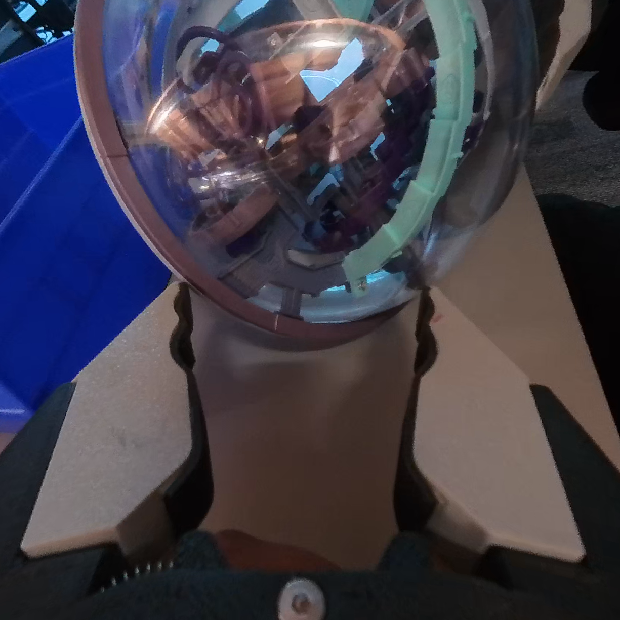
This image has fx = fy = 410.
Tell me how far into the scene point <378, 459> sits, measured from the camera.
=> 16.3 cm
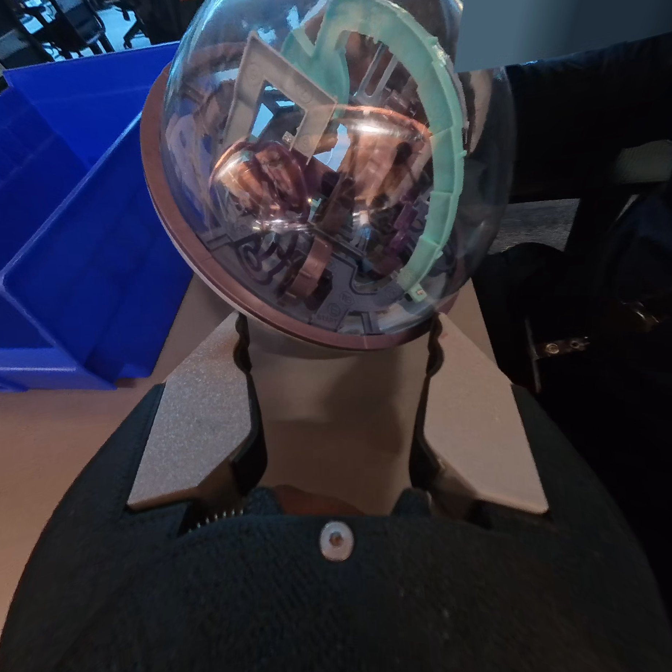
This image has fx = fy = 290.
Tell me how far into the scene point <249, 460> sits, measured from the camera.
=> 7.0 cm
